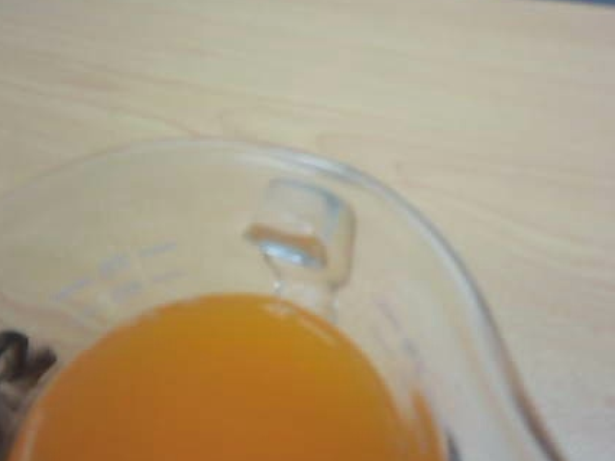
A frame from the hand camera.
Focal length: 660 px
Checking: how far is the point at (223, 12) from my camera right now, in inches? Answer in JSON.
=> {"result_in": 19.0}
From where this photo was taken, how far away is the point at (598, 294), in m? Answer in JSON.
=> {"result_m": 0.273}
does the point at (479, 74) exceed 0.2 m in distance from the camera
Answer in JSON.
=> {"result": true}
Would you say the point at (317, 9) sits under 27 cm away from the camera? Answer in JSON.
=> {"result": false}
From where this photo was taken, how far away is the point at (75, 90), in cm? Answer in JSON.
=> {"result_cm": 42.1}
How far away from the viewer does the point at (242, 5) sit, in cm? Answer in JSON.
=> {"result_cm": 48.7}
